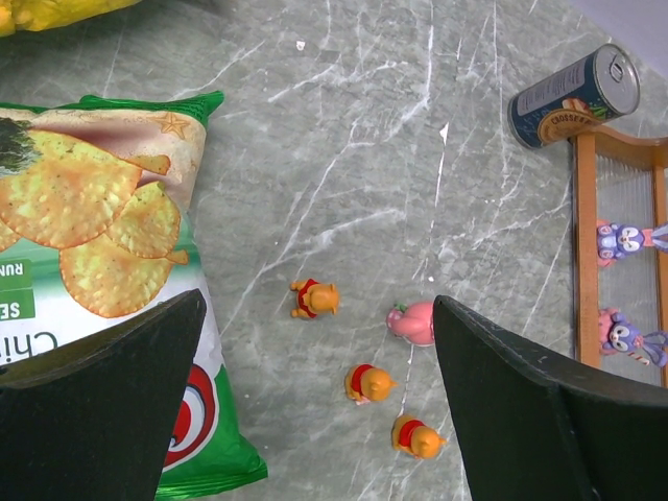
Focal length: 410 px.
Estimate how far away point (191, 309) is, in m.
0.139
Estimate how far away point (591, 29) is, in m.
0.590
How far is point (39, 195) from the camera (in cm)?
20.7
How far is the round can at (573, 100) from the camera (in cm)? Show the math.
Physical span ≈ 6.8 cm
Opposite edges: (557, 72), (589, 127)
Span in the image = √((589 − 557)² + (127 − 72)²) = 64 px
Distance from the camera = focal length × physical span ÷ span in the image = 410 × 6.8 ÷ 64 = 43.6 cm
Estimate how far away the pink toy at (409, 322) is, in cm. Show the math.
Physical span ≈ 3.0 cm
Opposite edges: (409, 306), (410, 342)
Span in the image = √((410 − 409)² + (342 − 306)²) = 36 px
Distance from the camera = focal length × physical span ÷ span in the image = 410 × 3.0 ÷ 36 = 34.2 cm
